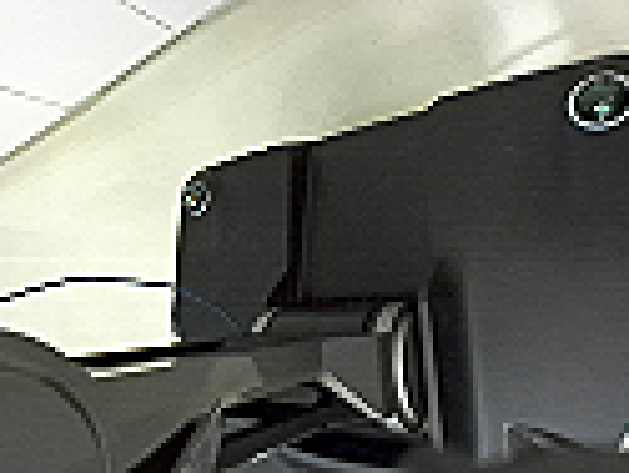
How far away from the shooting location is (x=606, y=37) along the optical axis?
681 mm

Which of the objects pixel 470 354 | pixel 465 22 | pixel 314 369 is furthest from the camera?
pixel 465 22

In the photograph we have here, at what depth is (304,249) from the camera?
0.631m

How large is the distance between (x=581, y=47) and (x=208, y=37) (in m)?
0.814

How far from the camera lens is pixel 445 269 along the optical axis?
47.6 cm

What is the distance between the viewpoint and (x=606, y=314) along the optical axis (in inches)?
16.21

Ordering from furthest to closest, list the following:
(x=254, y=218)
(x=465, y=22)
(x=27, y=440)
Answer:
1. (x=465, y=22)
2. (x=254, y=218)
3. (x=27, y=440)

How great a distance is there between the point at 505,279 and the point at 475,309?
0.041 m

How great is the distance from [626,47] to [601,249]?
0.418 m

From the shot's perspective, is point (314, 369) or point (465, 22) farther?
point (465, 22)

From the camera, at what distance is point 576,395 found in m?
0.412

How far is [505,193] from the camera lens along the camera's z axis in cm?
46.5

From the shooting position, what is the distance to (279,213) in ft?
2.079

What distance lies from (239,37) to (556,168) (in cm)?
84.1

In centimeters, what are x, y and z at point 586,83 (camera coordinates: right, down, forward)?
(25.6, -14.5, 43.6)

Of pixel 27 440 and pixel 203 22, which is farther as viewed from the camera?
pixel 203 22

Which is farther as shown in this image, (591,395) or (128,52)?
(128,52)

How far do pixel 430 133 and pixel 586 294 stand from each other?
0.741 ft

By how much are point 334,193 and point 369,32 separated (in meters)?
0.424

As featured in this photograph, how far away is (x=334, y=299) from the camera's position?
588 mm

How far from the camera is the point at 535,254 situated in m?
0.445

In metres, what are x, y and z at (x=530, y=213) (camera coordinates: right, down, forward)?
(0.211, -0.022, 0.452)

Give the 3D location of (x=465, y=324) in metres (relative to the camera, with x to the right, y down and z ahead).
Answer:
(0.150, 0.088, 0.457)
